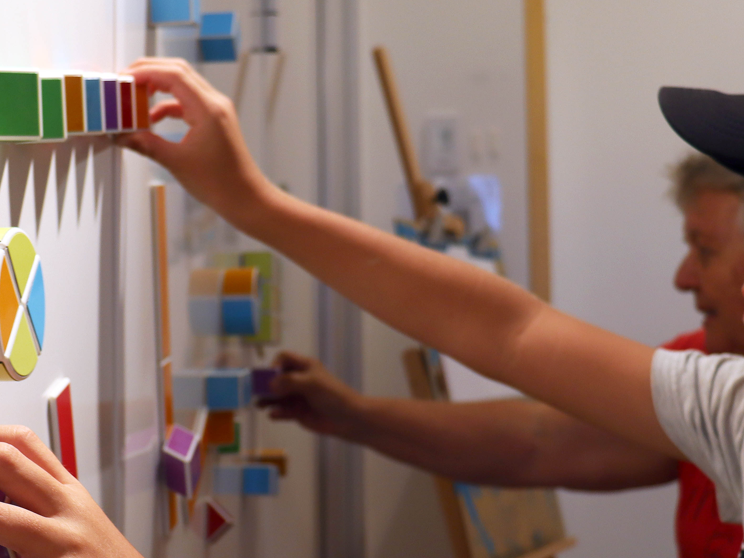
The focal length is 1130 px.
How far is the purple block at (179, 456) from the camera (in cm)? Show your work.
Edges: (181, 425), (181, 495)
True size ≈ 5.9 cm
Size in pixels = 495 - 425 = 70 px
Depth = focal length · true size / size in pixels = 1130 · 5.9 / 70 = 95.2 cm
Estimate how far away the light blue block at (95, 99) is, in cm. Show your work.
Edges: (91, 73), (95, 133)
True size ≈ 3.7 cm
Size in pixels = √((95 - 91)² + (133 - 73)²) = 60 px
Depth = focal length · true size / size in pixels = 1130 · 3.7 / 60 = 69.7 cm
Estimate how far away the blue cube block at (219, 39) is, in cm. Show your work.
Edges: (220, 12), (220, 62)
True size ≈ 4.7 cm
Size in pixels = 62 - 12 = 50 px
Depth = focal length · true size / size in pixels = 1130 · 4.7 / 50 = 106.2 cm
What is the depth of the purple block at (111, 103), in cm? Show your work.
Edges: (109, 75), (113, 132)
True size ≈ 3.7 cm
Size in pixels = √((113 - 109)² + (132 - 75)²) = 57 px
Depth = focal length · true size / size in pixels = 1130 · 3.7 / 57 = 73.4 cm
